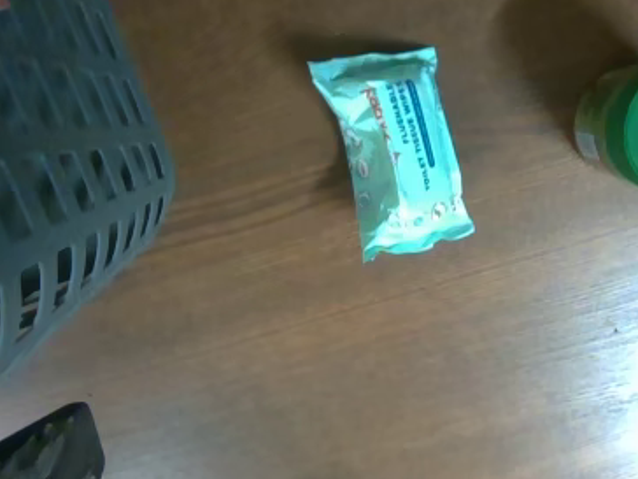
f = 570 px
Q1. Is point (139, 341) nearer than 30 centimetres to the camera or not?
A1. no

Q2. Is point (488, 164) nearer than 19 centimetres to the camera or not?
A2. no

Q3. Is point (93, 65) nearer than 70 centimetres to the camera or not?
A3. yes

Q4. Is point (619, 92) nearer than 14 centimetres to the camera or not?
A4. no

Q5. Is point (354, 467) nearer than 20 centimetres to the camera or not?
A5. no

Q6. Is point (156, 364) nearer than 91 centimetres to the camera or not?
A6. yes

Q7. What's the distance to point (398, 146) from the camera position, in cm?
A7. 30.4 centimetres

